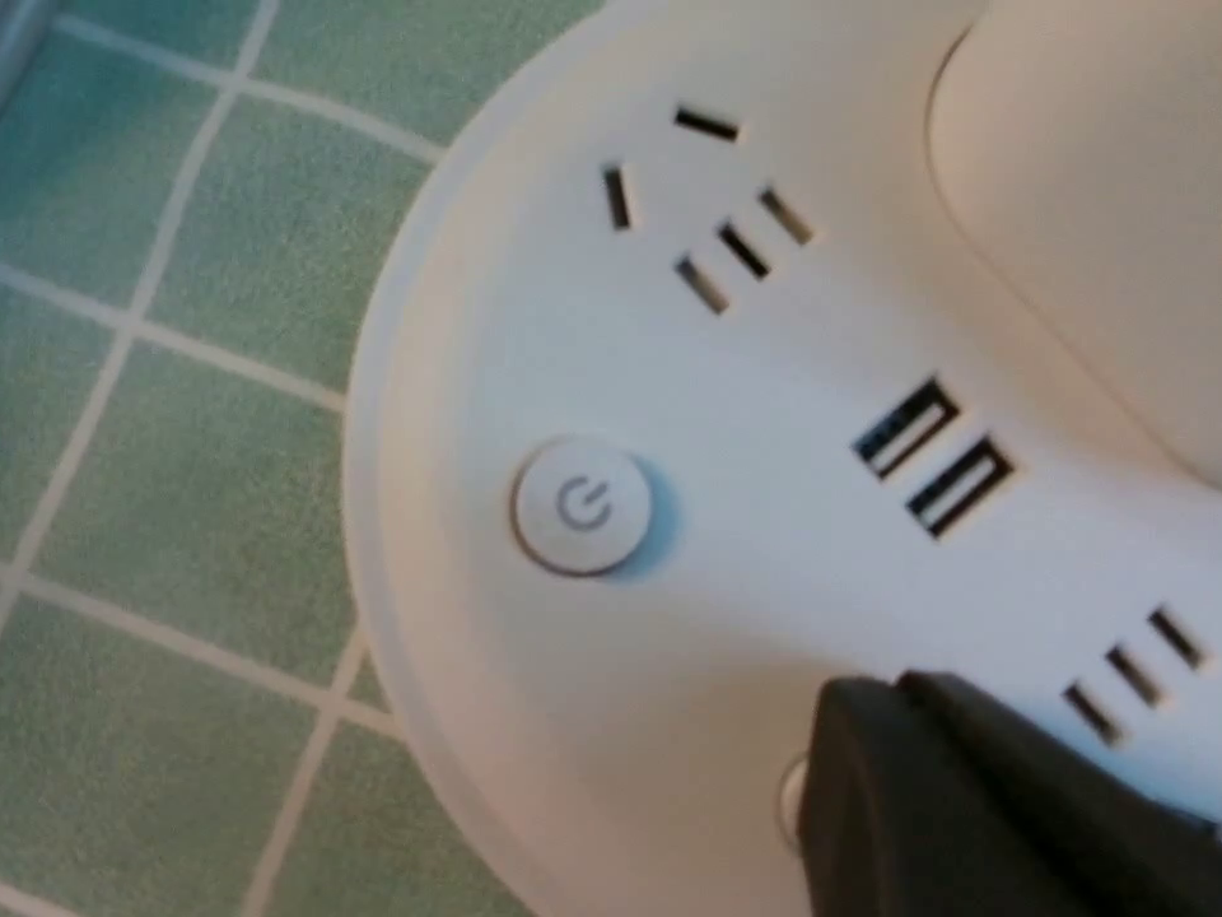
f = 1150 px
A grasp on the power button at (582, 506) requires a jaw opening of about 0.015 m.
